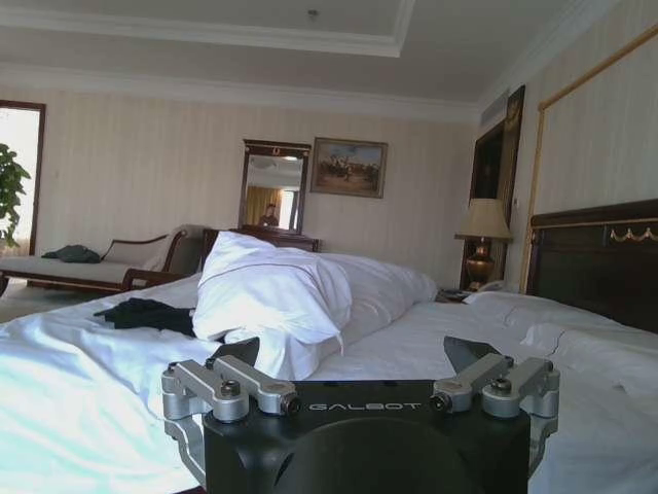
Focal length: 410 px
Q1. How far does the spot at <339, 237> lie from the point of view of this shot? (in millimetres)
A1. Roughly 4385 millimetres

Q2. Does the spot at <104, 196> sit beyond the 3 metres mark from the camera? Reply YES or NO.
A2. YES

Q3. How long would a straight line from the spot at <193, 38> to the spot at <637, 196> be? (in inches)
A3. Roughly 133.1 inches

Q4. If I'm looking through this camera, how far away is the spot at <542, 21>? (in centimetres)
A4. Roughly 267.9 centimetres

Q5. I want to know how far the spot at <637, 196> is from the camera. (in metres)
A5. Roughly 1.750 metres

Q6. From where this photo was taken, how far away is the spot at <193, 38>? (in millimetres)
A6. Roughly 3412 millimetres

